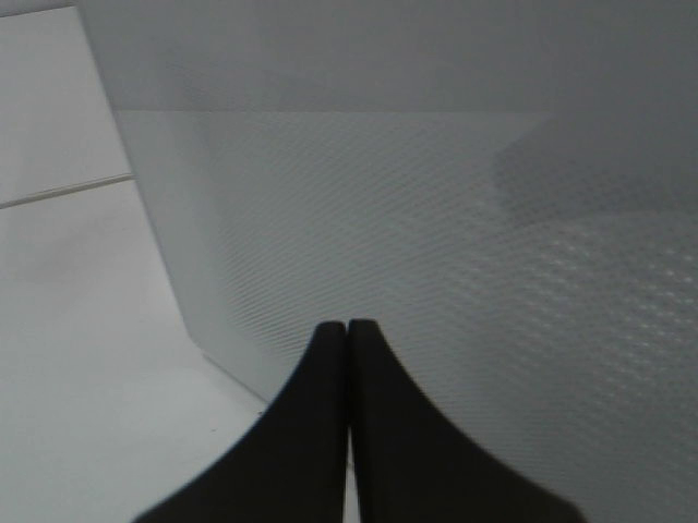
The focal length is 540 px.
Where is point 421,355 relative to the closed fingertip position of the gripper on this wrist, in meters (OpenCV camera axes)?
(0.026, 0.009, 0.065)

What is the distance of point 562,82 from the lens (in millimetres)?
113

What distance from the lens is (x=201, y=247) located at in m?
0.258

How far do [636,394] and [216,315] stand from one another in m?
0.211

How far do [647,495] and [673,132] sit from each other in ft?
0.354

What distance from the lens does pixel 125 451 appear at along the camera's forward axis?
12.15 inches

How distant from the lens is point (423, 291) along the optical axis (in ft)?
0.549

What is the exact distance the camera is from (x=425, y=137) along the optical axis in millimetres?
139

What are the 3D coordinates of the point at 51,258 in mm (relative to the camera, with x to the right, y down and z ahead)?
(-245, 18, 451)

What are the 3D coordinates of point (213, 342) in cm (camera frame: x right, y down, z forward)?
(-7.9, 6.2, 31.9)

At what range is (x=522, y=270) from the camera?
0.465 feet

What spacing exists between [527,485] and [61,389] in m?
0.355

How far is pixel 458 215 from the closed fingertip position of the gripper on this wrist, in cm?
5.4

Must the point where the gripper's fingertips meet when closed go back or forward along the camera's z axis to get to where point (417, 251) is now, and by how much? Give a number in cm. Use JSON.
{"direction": "forward", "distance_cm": 3.9}

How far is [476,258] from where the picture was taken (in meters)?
0.148

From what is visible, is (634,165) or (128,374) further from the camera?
(128,374)

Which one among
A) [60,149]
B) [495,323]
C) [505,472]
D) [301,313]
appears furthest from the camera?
[60,149]

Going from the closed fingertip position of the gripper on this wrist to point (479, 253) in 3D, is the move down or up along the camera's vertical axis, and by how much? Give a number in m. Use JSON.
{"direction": "up", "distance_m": 0.027}

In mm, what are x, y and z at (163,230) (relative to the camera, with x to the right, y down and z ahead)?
(-94, -4, 275)

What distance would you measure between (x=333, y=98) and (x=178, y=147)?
9.7 cm

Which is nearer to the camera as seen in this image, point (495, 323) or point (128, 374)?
point (495, 323)

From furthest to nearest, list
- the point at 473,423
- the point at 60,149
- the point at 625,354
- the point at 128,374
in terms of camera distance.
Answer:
the point at 60,149 → the point at 128,374 → the point at 473,423 → the point at 625,354

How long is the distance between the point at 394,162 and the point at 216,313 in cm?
17.6

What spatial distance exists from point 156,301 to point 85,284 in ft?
0.217

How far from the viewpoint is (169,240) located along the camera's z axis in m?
0.277

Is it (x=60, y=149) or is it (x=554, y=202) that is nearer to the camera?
(x=554, y=202)

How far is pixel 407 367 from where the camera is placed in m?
0.195
